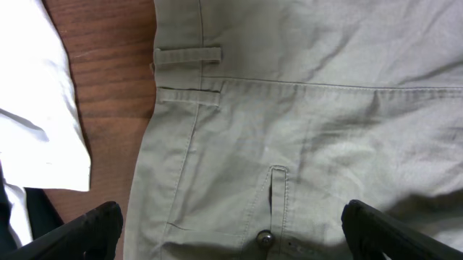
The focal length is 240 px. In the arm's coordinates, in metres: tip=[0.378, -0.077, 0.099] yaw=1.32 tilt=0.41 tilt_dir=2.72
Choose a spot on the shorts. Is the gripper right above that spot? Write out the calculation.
Shorts: pixel (326, 108)
Where the gripper would land: (223, 162)
Gap right in the picture ≈ 0.089 m
Gap up in the picture ≈ 0.047 m
Picture right, in the arm's axes = (cos(yaw), sin(yaw)) = (cos(1.32), sin(1.32)) = (0.248, 0.969)
Picture up, in the arm's axes = (-sin(yaw), cos(yaw)) = (-0.969, 0.248)
Move = gap right * picture right + gap up * picture up = 0.089 * (0.248, 0.969) + 0.047 * (-0.969, 0.248) = (-0.023, 0.098) m
New position = tip + move = (0.378, -0.077) + (-0.023, 0.098) = (0.355, 0.021) m
Distance to move = sqrt((-0.023)^2 + 0.098^2) = 0.101 m
Lined up (within 0.02 m)? 0.101 >= 0.02, so no
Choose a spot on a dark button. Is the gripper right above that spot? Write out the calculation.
Dark button: pixel (265, 237)
Where the gripper would land: (223, 162)
Gap right in the picture ≈ 0.039 m
Gap up in the picture ≈ -0.068 m
Picture right, in the arm's axes = (cos(yaw), sin(yaw)) = (cos(1.32), sin(1.32)) = (0.248, 0.969)
Picture up, in the arm's axes = (-sin(yaw), cos(yaw)) = (-0.969, 0.248)
Move = gap right * picture right + gap up * picture up = 0.039 * (0.248, 0.969) + (-0.068) * (-0.969, 0.248) = (0.076, 0.021) m
New position = tip + move = (0.378, -0.077) + (0.076, 0.021) = (0.454, -0.056) m
Distance to move = sqrt(0.076^2 + 0.021^2) = 0.079 m
Lined up (within 0.02 m)? 0.079 >= 0.02, so no
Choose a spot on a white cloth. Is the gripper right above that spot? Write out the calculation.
White cloth: pixel (36, 108)
Where the gripper would land: (223, 162)
Gap right in the picture ≈ -0.146 m
Gap up in the picture ≈ 0.044 m
Picture right, in the arm's axes = (cos(yaw), sin(yaw)) = (cos(1.32), sin(1.32)) = (0.248, 0.969)
Picture up, in the arm's axes = (-sin(yaw), cos(yaw)) = (-0.969, 0.248)
Move = gap right * picture right + gap up * picture up = -0.146 * (0.248, 0.969) + 0.044 * (-0.969, 0.248) = (-0.079, -0.131) m
New position = tip + move = (0.378, -0.077) + (-0.079, -0.131) = (0.299, -0.208) m
Distance to move = sqrt((-0.079)^2 + (-0.131)^2) = 0.153 m
Lined up (within 0.02 m)? 0.153 >= 0.02, so no
